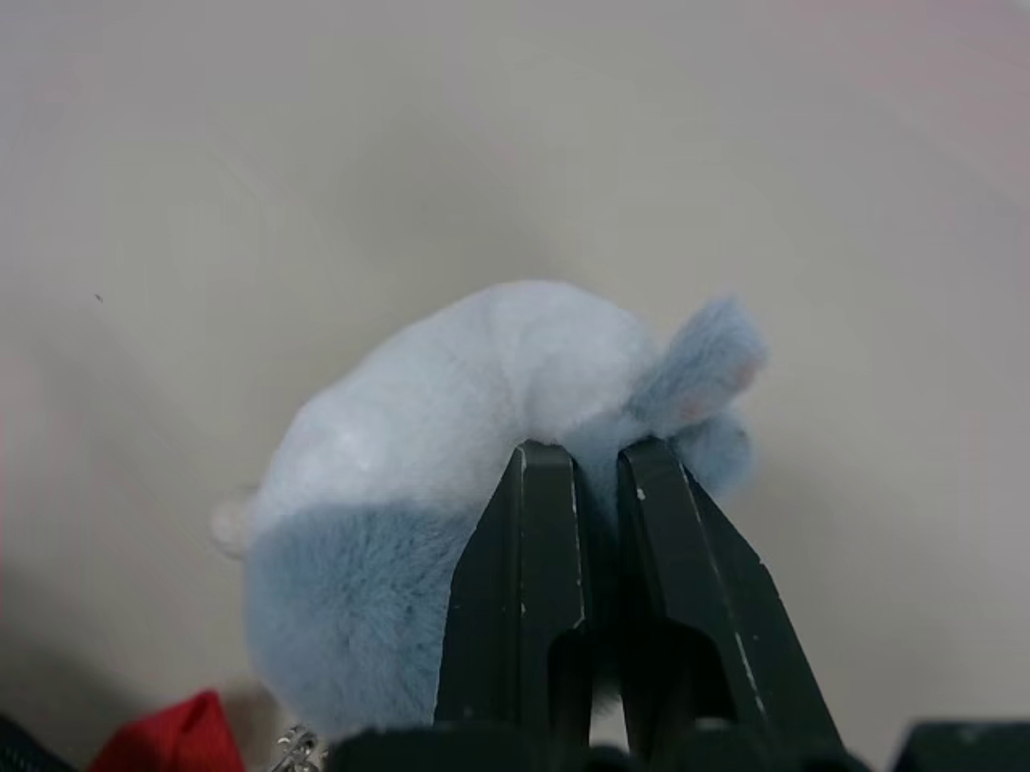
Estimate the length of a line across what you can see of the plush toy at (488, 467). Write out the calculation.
True span ≈ 8.1 cm
Endpoints: (251, 653), (653, 339)
Span in the image = √((653 - 251)² + (653 - 339)²) = 510 px
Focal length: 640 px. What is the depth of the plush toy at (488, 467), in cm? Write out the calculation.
Depth = focal length · true span / span in the image = 640 · 8.1 / 510 = 10.2 cm
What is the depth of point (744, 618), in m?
0.06
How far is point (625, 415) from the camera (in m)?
0.09
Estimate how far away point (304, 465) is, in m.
0.10
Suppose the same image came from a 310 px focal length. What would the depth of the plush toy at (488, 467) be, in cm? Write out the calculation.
Depth = focal length · true span / span in the image = 310 · 8.1 / 510 = 4.9 cm
